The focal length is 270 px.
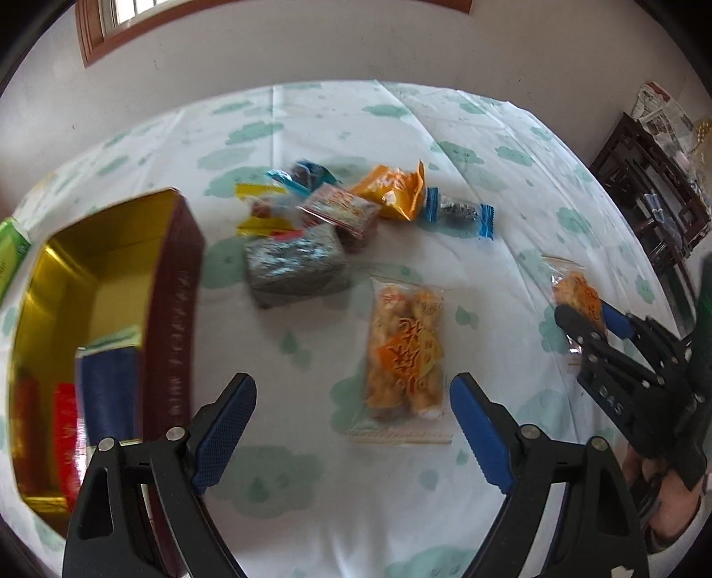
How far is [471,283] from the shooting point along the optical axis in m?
0.184

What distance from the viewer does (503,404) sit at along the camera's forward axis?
0.146 meters

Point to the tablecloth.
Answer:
(445, 156)

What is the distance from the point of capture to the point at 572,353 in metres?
0.164

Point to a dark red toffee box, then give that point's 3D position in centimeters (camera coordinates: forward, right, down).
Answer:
[174, 311], at (12.9, -10.0, 0.5)

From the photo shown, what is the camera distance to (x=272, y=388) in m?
0.143

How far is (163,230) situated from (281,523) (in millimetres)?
219

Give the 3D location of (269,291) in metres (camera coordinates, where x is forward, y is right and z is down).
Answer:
(0.148, -0.047, -0.006)

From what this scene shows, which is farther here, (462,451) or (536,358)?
(536,358)

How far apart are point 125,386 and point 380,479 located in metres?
0.156

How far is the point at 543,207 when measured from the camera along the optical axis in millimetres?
241

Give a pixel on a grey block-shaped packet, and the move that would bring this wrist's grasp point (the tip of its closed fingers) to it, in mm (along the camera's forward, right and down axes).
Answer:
[294, 262], offset (19, -33, -57)

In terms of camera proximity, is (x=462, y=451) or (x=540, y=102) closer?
(x=462, y=451)

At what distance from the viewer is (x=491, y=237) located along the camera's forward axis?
0.649 feet

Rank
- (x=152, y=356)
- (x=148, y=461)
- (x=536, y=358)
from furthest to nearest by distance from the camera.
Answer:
(x=536, y=358), (x=152, y=356), (x=148, y=461)

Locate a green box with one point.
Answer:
(9, 254)

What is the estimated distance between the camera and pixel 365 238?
17.9 centimetres

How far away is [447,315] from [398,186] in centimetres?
9.5

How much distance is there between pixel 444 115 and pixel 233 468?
46.1 cm

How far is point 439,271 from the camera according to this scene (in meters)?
0.186

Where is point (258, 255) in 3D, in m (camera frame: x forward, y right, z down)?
(0.151, -0.056, -0.027)
